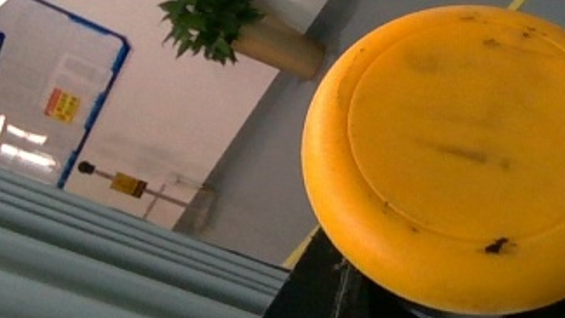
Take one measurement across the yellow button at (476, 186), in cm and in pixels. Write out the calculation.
Physical size ≈ 3.5 cm
Edges: (476, 7), (476, 313)
Size in the image = 313 − 7 = 306 px
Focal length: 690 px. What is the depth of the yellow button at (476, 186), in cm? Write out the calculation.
Depth = focal length × physical size ÷ size in the image = 690 × 3.5 ÷ 306 = 7.9 cm
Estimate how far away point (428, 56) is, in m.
0.08
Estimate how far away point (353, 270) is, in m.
0.08
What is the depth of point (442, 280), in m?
0.07
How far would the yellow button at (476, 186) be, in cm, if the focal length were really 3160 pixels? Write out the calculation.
Depth = focal length × physical size ÷ size in the image = 3160 × 3.5 ÷ 306 = 36.1 cm
